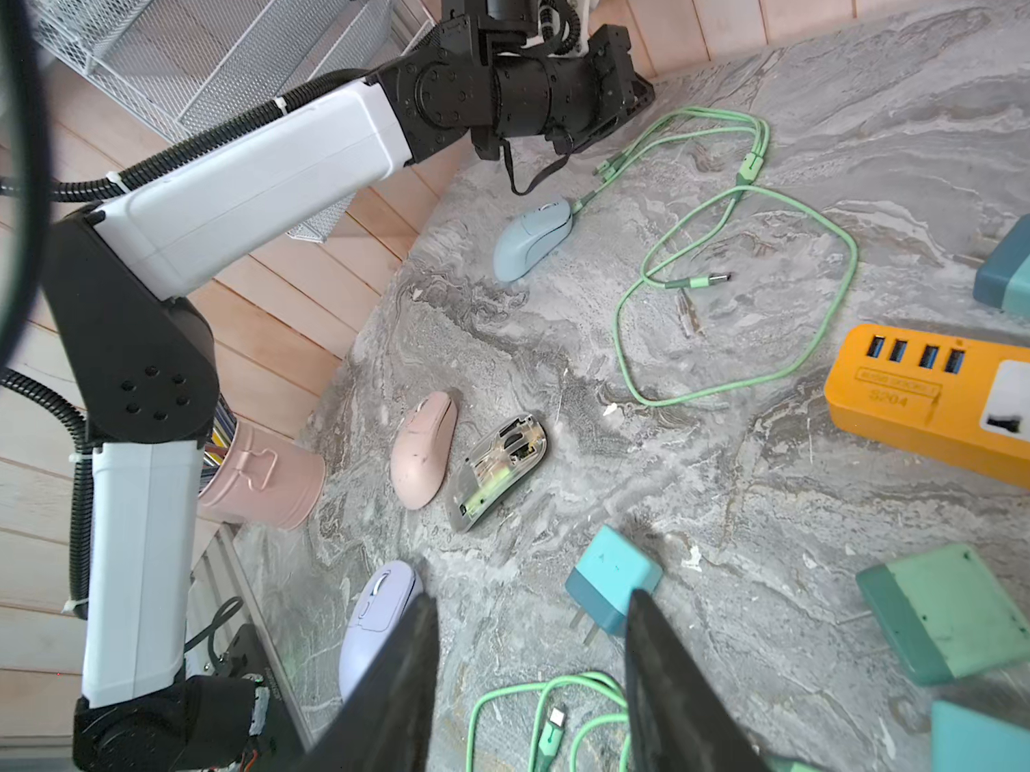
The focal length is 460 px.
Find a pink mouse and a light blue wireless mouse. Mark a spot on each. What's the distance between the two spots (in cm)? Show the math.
Pink mouse: pixel (421, 449), depth ≈ 43.1 cm
Light blue wireless mouse: pixel (535, 232), depth ≈ 49.5 cm
Offset in the image plane ≈ 23.2 cm
Depth offset = 49.5 - 43.1 = 6.4 cm
Straight-line distance = sqrt(offset in the image plane^2 + depth offset^2) = sqrt(23.2^2 + 6.4^2) = 24.1 cm
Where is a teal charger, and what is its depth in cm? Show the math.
Pixel: (612, 571)
Opposite edges: (589, 614), (635, 547)
Size in the image = sqrt((635 - 589)^2 + (614 - 547)^2) = 81 px
True size ≈ 4.7 cm
Distance from the camera = focal length * true size / size in the image = 460 * 4.7 / 81 = 26.7 cm
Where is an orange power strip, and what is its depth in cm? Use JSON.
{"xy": [981, 423], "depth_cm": 20.5}
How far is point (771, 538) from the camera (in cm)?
25.8
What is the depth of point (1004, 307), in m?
0.239
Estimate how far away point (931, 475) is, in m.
0.231
